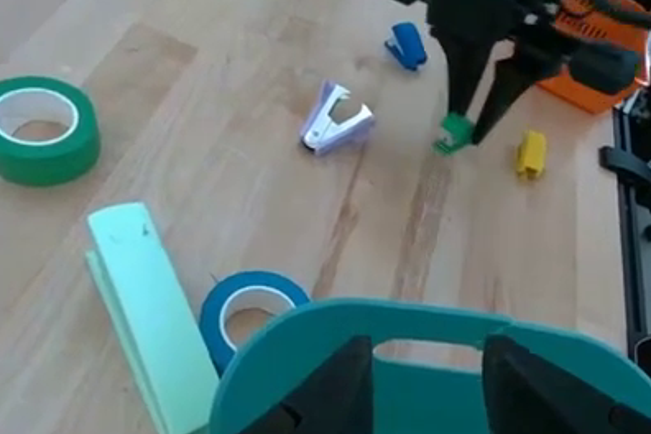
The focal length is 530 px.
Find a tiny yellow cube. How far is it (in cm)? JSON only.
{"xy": [531, 155], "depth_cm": 43.7}
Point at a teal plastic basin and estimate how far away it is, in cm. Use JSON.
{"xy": [411, 331], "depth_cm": 20.3}
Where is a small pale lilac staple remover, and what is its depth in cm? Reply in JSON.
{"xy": [323, 133], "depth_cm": 37.7}
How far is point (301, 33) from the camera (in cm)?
44.5
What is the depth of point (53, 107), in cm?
31.4
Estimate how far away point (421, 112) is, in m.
0.444
